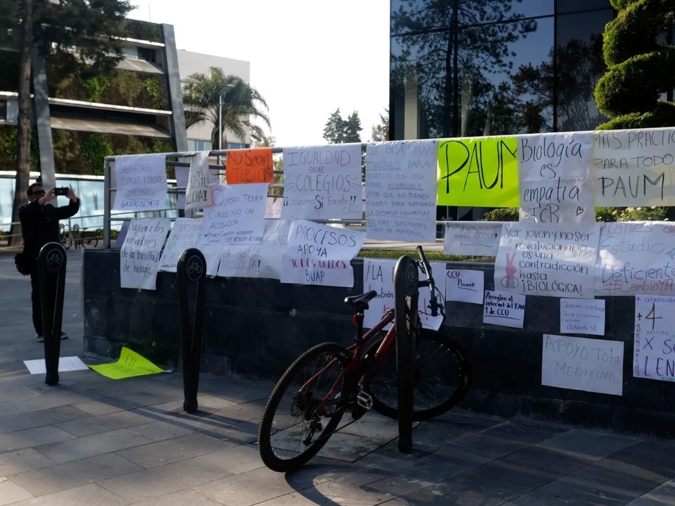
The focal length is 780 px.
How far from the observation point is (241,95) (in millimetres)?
56679

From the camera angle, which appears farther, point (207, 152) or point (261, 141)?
point (261, 141)

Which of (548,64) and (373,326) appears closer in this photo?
(373,326)

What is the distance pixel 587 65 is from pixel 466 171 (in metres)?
11.1

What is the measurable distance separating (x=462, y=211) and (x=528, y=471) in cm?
1181

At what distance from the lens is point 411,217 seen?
20.2 feet

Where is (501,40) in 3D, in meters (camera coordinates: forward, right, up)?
(16.76, 3.55, 4.62)

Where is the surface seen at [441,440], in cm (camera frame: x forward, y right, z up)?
(527, 71, -128)

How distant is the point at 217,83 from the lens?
56.2m

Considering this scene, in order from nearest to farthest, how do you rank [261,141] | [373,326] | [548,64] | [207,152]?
[373,326]
[207,152]
[548,64]
[261,141]

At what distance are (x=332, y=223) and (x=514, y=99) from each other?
11163mm

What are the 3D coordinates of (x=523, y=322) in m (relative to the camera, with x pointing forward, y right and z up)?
(5.59, 1.35, -0.50)

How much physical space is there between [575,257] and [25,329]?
7875 millimetres

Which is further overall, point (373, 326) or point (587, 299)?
point (373, 326)

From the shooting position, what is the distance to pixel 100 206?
131 ft

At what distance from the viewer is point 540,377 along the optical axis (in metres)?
5.55

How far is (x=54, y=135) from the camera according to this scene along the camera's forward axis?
127 feet

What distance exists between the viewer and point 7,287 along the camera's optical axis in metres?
16.5

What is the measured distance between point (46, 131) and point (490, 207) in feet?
117

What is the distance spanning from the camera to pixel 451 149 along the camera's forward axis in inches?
237

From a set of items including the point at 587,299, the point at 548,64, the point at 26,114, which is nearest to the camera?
the point at 587,299

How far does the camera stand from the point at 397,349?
493 centimetres

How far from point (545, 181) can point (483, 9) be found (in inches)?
488
